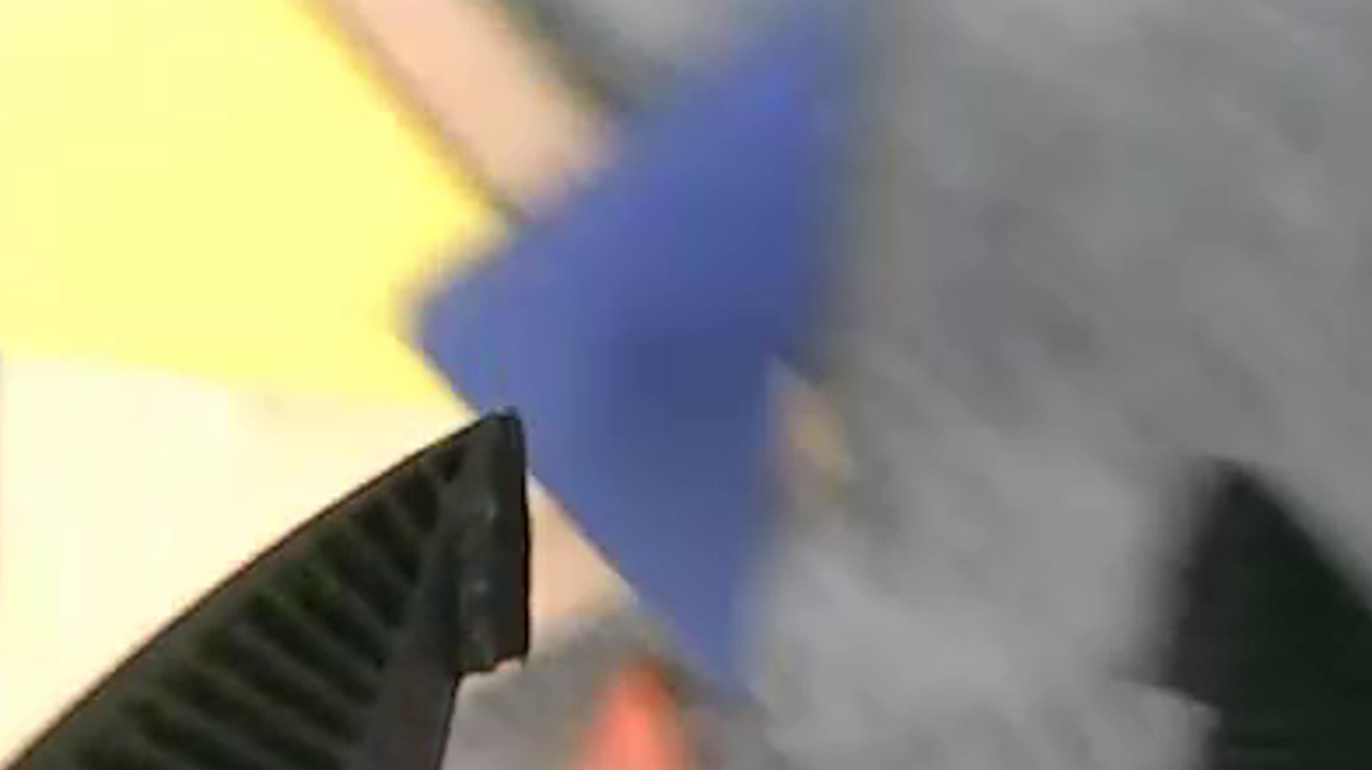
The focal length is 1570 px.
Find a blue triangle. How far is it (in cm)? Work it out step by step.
Pixel: (638, 313)
Endpoints: (479, 263), (814, 337)
Size in pixels = sqrt((814 - 479)^2 + (337 - 263)^2) = 343 px
Physical size ≈ 3.0 cm
Distance from the camera = focal length * physical size / size in pixels = 1570 * 3.0 / 343 = 13.7 cm
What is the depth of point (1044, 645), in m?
0.17
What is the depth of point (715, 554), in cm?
15.0
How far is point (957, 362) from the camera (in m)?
0.15
